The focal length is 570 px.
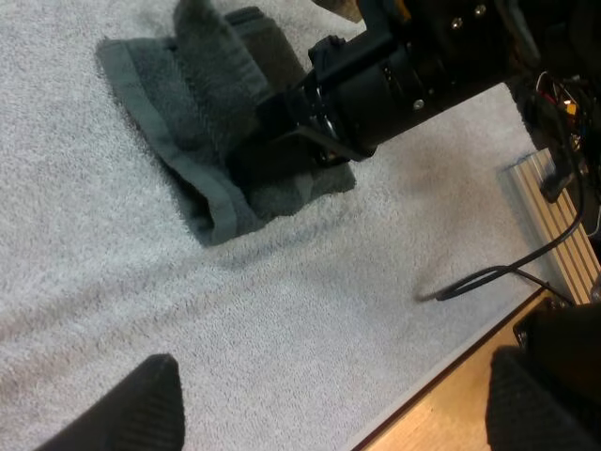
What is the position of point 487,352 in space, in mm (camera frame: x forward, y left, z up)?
(510, -155, -104)

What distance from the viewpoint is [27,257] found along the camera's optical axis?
31.2cm

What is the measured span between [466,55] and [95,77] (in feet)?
0.747

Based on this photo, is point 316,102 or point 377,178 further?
point 377,178

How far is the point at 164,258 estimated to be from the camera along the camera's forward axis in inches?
14.06

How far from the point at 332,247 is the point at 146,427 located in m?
0.355

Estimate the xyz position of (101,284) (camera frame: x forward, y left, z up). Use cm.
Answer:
(33.2, 12.1, -2.8)

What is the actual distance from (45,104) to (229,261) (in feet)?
0.476

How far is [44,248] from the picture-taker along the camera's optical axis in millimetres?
319

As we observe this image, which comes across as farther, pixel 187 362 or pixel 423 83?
pixel 187 362

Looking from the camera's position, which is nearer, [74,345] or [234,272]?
[74,345]

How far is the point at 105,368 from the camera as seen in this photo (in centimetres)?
32.2

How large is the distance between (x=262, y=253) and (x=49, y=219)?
0.451ft

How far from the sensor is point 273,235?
1.341 feet

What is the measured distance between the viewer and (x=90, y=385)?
31.5 centimetres

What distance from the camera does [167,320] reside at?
349mm

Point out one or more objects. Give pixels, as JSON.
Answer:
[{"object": "black cable", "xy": [510, 269]}]

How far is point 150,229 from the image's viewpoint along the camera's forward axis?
35.6 centimetres
